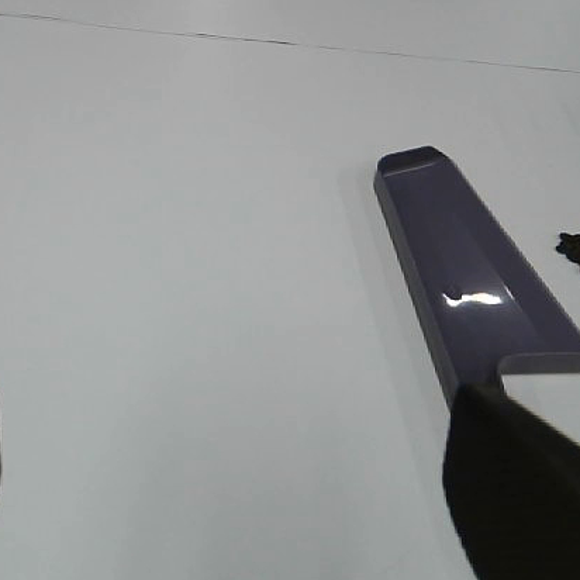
[request] What about the point at (477, 273), within 30 cm of the jaw tips? Yes or no?
[reply] No.
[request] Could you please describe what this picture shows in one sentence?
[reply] A dark, shallow tray-like object with a shiny spot lies on a plain white surface, with a black shape at the lower right and a small black item at the right edge.
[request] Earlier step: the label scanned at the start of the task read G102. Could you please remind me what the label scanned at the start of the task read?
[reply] The label read G102.
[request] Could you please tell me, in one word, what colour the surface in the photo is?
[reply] White
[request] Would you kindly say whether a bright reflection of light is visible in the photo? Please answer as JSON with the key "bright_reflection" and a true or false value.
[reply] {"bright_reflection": true}
